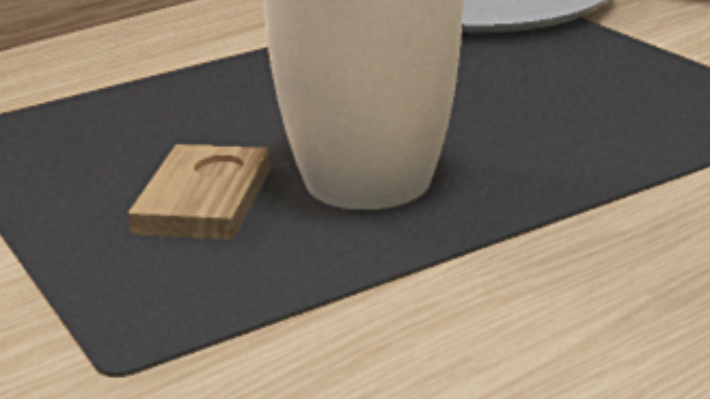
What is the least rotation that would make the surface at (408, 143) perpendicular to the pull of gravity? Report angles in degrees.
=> 80
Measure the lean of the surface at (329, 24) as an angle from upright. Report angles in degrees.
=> 1
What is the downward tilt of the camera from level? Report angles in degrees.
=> 28
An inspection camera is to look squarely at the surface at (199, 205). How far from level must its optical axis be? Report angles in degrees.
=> 88
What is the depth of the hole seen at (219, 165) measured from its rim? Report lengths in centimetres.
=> 0.4
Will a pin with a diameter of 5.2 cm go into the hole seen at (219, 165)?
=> no
